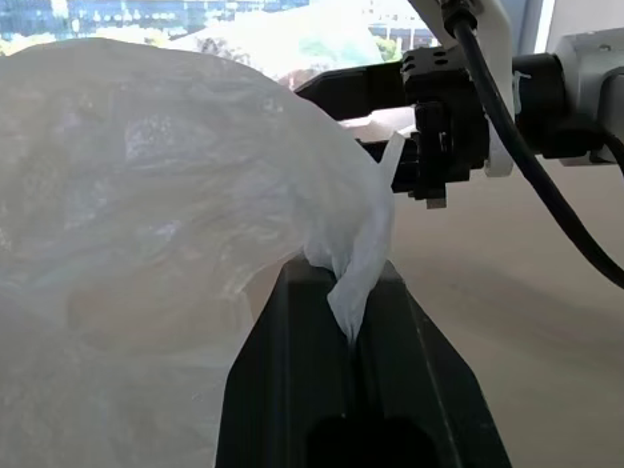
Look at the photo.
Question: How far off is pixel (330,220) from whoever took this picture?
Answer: 86 millimetres.

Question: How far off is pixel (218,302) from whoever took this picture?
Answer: 112 millimetres.

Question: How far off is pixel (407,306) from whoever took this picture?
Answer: 69 millimetres.

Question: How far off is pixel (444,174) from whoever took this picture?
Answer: 224 millimetres.

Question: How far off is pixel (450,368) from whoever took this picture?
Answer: 64 millimetres.

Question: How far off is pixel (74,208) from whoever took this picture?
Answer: 109 millimetres.

